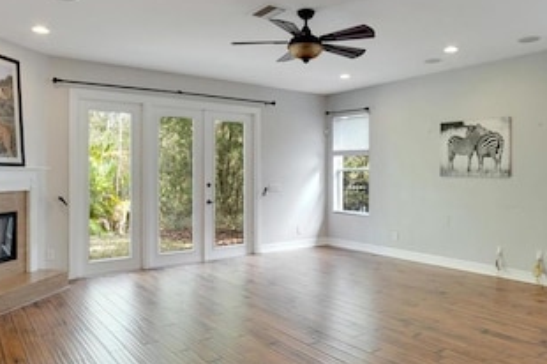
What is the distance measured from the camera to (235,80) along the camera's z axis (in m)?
7.08

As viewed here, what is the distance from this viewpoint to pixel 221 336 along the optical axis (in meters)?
3.88

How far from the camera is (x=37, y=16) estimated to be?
430 cm

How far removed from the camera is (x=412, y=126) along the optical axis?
676 cm

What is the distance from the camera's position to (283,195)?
781cm

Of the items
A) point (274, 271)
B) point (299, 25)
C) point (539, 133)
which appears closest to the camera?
point (299, 25)

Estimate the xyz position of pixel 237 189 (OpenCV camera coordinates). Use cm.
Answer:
(-52, 10, 734)

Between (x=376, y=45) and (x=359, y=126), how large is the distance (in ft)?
9.49

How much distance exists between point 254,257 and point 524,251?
381 centimetres

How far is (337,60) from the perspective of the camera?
562 cm

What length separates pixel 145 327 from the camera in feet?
13.6

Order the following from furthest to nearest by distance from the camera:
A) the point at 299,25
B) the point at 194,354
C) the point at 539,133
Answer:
the point at 539,133
the point at 299,25
the point at 194,354

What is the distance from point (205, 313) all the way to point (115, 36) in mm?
2928

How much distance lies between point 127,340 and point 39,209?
2.58 meters

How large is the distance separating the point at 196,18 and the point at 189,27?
298 millimetres

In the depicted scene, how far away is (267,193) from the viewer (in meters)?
7.60

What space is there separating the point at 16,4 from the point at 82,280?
3344 millimetres

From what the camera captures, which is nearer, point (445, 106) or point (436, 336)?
point (436, 336)

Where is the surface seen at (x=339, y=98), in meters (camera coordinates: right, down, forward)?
(1.20, -1.50, 8.01)

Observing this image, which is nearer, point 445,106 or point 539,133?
point 539,133

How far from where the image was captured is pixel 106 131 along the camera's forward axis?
244 inches

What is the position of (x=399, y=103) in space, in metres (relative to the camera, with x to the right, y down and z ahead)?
(1.98, -1.23, 6.93)

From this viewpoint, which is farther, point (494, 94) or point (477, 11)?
point (494, 94)
